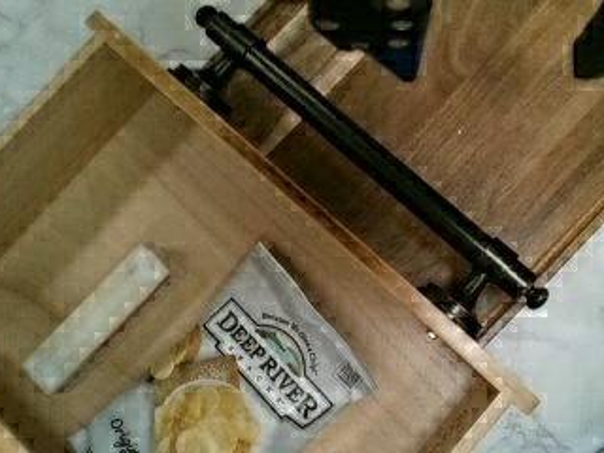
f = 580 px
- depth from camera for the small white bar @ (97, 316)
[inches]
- about 15.9 inches
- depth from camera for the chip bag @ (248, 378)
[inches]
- about 15.3 inches
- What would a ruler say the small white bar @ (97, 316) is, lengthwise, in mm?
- about 116 millimeters
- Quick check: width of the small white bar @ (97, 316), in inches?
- about 1.2 inches
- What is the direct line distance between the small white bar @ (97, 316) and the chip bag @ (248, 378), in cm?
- about 11.5 centimeters
